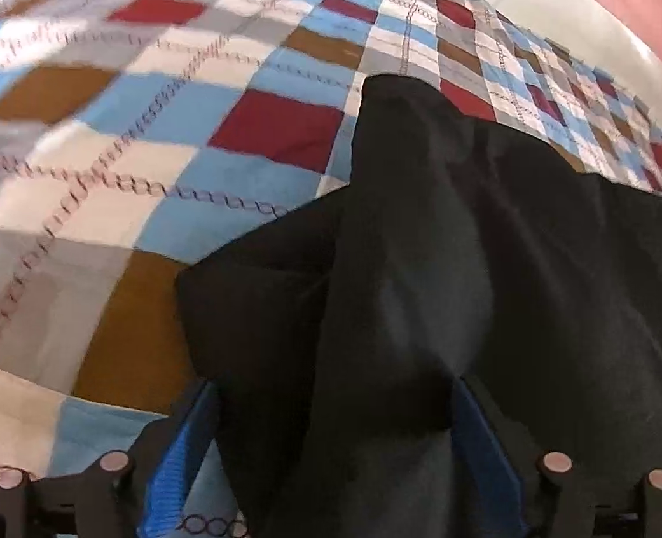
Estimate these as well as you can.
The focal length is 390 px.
Prompt: Depth reading at the spot at pixel (x=280, y=65)?
Response: 10.8 inches

Prompt: Work out how far the spot at pixel (x=422, y=500) is from the camera's viewpoint.
Response: 3.6 inches

Prompt: Distance, the spot at pixel (x=575, y=123) to the spot at pixel (x=422, y=500)?
Response: 24.0 inches

Prompt: Tell me: the spot at pixel (x=566, y=389) or the spot at pixel (x=575, y=123), which is nearer the camera?
Response: the spot at pixel (x=566, y=389)

Prompt: What's the z-distance of the spot at pixel (x=555, y=523) from the camera?
Response: 1.9 inches

Prompt: Give me the direct distance from the spot at pixel (x=280, y=65) to the spot at pixel (x=566, y=389).
Response: 11.2 inches

Prompt: What is the true 3D distance from the spot at pixel (x=555, y=523) to the spot at pixel (x=613, y=158)?
Response: 25.9 inches

Prompt: Given 14 inches, is the spot at pixel (x=479, y=183) nearer the camera than that? True or false?
Response: true

